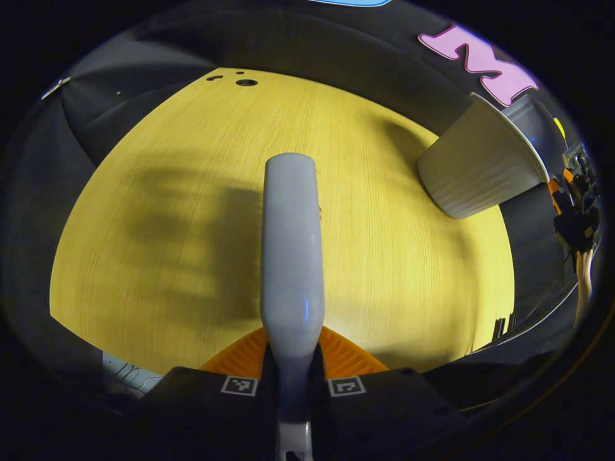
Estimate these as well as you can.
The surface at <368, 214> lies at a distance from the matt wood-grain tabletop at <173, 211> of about 20 centimeters.
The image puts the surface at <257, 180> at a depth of 20 centimeters.
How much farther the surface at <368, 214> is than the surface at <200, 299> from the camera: 8 centimeters.
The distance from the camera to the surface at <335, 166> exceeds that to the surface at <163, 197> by 7 centimeters.
